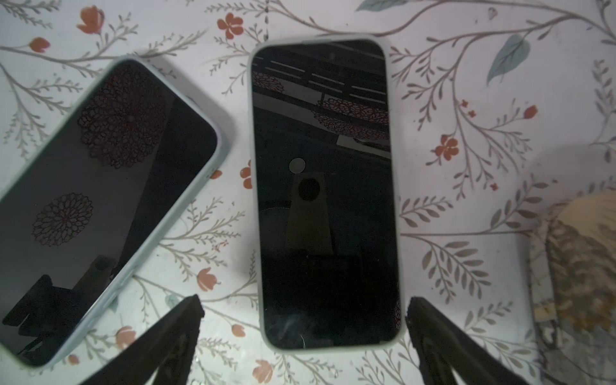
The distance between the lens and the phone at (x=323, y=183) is 11.7 cm.
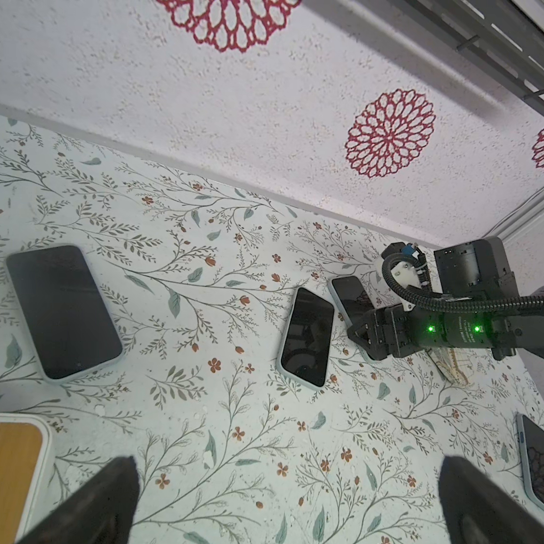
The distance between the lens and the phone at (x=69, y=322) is 33.3 cm.
